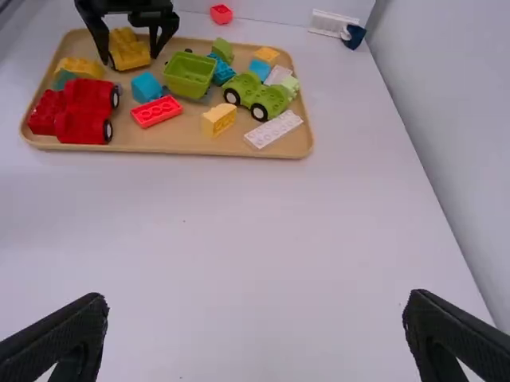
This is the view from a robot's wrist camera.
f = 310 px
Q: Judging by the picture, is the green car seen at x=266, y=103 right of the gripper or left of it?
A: Right
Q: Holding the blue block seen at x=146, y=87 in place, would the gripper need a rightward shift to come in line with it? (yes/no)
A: No
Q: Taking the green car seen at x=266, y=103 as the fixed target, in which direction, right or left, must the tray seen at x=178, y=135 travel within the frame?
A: Right
